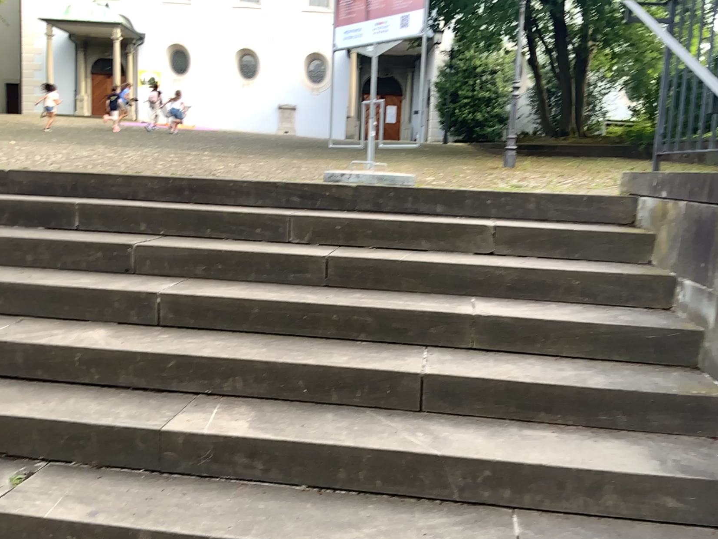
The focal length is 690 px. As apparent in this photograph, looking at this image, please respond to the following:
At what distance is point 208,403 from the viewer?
239 cm

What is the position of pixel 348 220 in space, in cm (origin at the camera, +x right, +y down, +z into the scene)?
(-5, -25, 353)

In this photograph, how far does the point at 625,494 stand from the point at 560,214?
1.66 m

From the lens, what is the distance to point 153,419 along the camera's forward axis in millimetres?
2285

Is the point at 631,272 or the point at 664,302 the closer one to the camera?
the point at 664,302

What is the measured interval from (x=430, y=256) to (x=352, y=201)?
2.09 ft

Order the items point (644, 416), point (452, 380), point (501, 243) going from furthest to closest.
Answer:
point (501, 243), point (452, 380), point (644, 416)

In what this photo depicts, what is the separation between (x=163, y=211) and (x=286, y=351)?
1352 mm

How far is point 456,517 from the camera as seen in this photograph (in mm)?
2003

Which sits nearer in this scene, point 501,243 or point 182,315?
point 182,315

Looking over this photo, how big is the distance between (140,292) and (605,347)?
1.87 metres

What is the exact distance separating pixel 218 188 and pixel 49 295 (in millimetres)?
1214

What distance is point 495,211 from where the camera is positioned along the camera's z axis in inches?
137

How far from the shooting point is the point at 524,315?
2.79 m

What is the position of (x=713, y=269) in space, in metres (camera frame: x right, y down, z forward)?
(1.34, 0.00, 2.64)

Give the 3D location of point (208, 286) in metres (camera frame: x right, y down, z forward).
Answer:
(-0.64, 0.07, 2.97)

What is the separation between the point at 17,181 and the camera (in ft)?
12.9

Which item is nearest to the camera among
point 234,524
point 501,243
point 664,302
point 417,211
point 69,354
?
point 234,524

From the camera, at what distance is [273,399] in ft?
7.97

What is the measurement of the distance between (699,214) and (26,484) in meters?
2.62

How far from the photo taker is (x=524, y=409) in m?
2.33

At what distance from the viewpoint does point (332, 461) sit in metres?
2.18

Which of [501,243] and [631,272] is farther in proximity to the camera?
[501,243]
